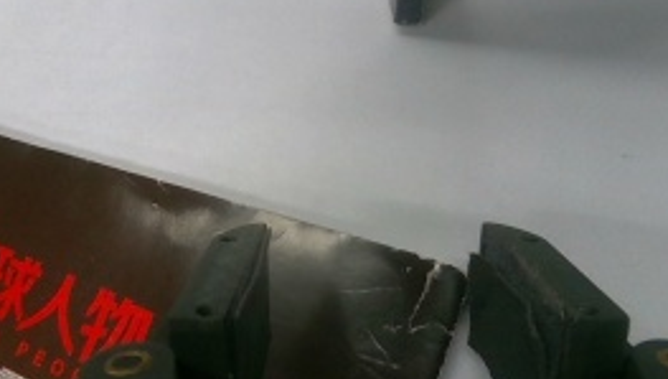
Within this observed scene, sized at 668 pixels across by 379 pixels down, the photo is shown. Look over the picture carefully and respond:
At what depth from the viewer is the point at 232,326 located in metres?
0.07

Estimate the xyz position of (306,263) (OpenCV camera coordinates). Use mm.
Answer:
(-6, 17, 126)

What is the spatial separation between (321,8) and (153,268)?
82mm

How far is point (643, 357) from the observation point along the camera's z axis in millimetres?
65

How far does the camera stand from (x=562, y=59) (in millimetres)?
128

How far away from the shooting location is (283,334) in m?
0.11

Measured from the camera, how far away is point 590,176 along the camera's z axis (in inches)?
4.58

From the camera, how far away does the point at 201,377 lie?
7.0cm

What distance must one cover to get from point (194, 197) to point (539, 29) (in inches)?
3.64

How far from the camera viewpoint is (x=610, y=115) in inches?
4.72

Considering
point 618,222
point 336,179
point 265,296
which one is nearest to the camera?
point 265,296

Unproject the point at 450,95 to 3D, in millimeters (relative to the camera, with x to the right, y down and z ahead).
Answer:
(27, -22, 132)

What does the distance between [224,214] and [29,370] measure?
0.06 m

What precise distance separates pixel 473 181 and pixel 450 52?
0.03 metres

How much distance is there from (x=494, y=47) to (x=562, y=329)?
84 mm

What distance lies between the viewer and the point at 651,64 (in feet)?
0.40

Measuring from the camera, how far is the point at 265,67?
15.2 centimetres

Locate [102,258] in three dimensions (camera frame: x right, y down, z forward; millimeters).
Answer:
(-60, 18, 141)

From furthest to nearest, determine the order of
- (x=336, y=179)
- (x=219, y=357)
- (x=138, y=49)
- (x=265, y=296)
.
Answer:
(x=138, y=49) → (x=336, y=179) → (x=265, y=296) → (x=219, y=357)

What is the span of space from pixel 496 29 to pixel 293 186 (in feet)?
0.20

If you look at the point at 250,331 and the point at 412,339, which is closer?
the point at 250,331

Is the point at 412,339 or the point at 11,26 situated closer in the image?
the point at 412,339

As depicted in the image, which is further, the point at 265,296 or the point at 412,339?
the point at 412,339
